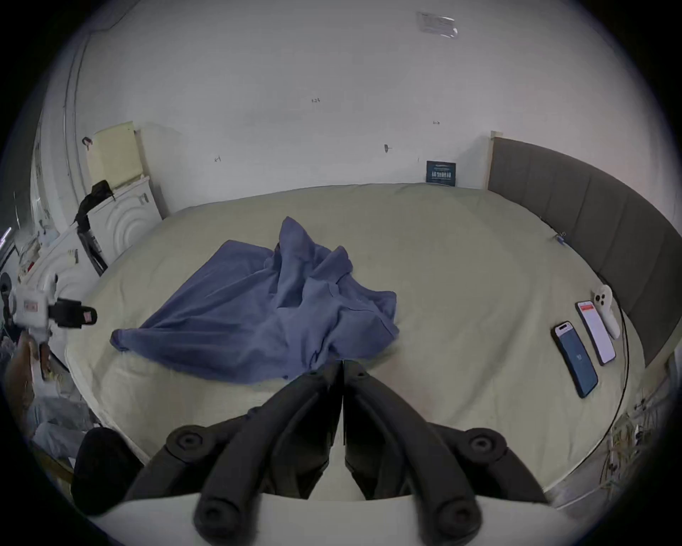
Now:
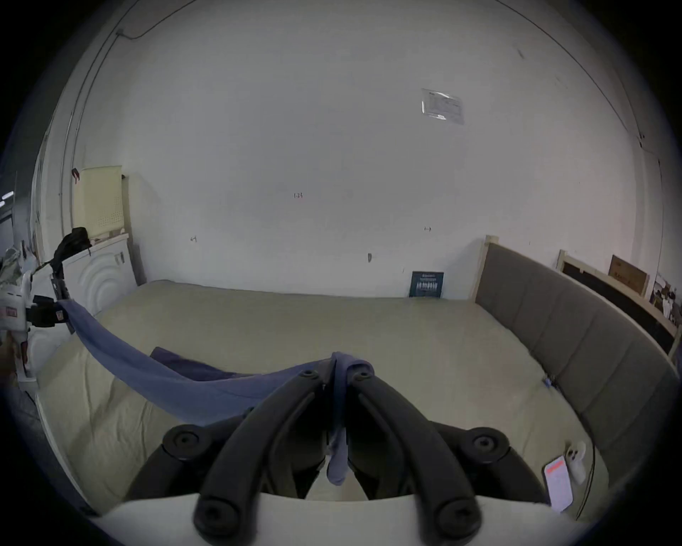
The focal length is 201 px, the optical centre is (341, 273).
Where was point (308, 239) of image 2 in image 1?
[328, 136]
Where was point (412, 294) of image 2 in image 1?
[428, 180]
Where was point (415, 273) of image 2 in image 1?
[429, 162]
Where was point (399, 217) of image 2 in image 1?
[408, 112]
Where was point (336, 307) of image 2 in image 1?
[360, 188]
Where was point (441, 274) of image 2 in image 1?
[453, 164]
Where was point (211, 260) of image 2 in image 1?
[236, 173]
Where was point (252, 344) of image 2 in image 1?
[289, 213]
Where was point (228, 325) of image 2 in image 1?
[263, 209]
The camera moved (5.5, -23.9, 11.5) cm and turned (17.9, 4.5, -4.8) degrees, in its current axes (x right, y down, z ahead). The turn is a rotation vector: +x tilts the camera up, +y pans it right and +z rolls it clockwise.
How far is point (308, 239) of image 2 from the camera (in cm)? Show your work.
In image 1: (328, 136)
Lens distortion: too large to triangulate
Depth by eye ~ 91.5 cm
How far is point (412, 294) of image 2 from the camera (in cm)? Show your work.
In image 1: (428, 180)
Lens distortion: too large to triangulate
Depth by eye ~ 99.0 cm
